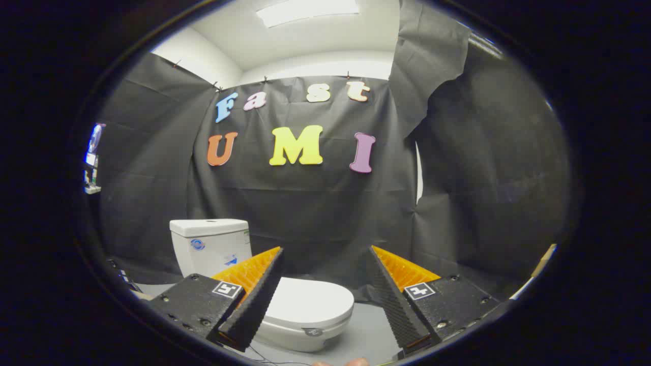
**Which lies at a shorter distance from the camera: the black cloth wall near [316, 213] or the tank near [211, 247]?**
Going with the tank.

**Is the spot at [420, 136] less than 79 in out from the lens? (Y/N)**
Y

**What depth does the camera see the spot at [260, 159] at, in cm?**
Estimated at 110.4 cm.

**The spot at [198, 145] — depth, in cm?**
I'd say 105.0 cm.

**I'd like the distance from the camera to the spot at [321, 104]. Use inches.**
It's about 43.9 in away.

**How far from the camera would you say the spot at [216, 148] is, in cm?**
Roughly 109.7 cm.

